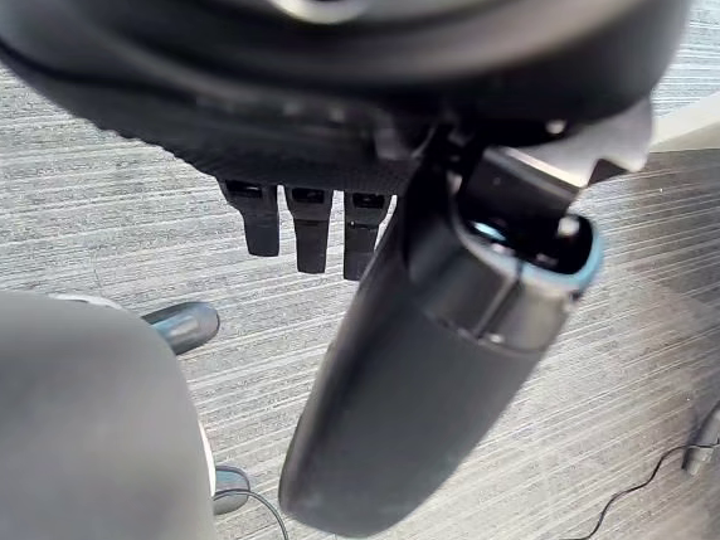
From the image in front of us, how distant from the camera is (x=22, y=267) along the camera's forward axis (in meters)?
0.496

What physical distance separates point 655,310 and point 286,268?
0.930 metres

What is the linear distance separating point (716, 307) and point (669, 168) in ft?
1.345

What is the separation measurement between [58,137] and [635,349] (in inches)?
46.81

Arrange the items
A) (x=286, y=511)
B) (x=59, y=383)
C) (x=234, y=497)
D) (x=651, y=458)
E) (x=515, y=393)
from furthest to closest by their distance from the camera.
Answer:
1. (x=651, y=458)
2. (x=234, y=497)
3. (x=59, y=383)
4. (x=286, y=511)
5. (x=515, y=393)

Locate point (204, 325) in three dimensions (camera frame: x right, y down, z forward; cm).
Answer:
(-21.3, 7.6, 52.7)

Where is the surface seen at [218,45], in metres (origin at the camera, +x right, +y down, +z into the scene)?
(-0.016, -0.026, 0.046)

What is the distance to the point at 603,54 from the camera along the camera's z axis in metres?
0.045

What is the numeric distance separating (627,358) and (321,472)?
3.483ft

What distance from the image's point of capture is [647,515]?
34.65 inches

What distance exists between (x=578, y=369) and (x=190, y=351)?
0.802 m

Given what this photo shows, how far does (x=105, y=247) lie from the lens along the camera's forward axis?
0.522 meters

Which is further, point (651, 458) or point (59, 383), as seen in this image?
point (651, 458)

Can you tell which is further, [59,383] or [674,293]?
[674,293]

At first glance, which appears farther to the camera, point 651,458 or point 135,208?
point 651,458

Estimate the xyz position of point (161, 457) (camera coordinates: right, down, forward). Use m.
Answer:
(-0.071, 0.068, 0.138)

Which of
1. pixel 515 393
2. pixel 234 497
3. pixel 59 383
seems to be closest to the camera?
pixel 515 393

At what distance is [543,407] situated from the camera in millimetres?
802

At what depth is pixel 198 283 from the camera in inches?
21.68

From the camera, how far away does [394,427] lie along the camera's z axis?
64 millimetres

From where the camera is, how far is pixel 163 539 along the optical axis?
0.124 metres

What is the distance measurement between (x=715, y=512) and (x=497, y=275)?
147.7 centimetres

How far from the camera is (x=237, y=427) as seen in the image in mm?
552
